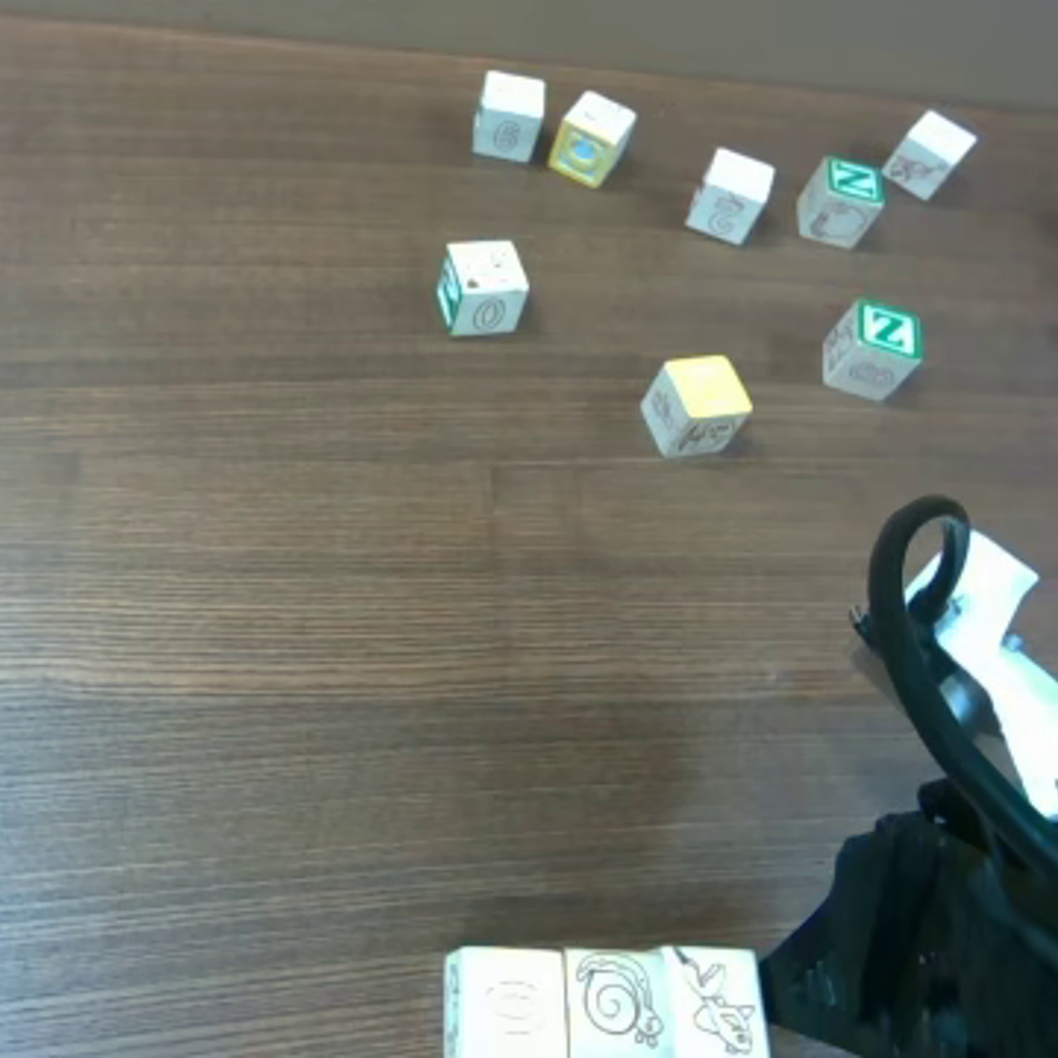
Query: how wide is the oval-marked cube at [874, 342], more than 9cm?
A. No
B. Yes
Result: A. No
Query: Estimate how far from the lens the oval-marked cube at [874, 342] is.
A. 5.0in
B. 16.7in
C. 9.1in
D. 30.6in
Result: B. 16.7in
